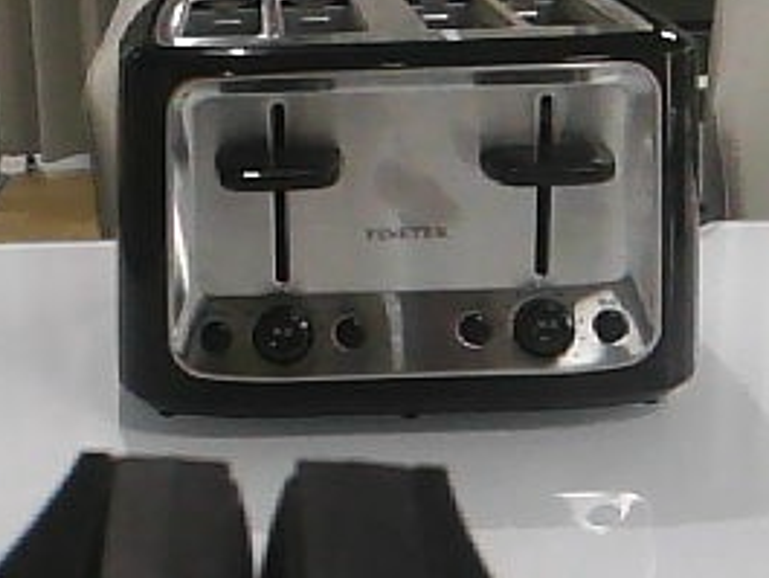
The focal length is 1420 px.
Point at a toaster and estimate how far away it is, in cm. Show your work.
Position in the image: (413, 198)
Opposite edges: (120, 196), (695, 196)
Apparent span = 695 - 120 = 575 px
Real span ≈ 25.3 cm
Distance from the camera = focal length × real span / apparent span = 1420 × 25.3 / 575 = 62.5 cm
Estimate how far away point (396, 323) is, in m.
0.631
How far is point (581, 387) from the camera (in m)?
0.634
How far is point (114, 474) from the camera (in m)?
0.111
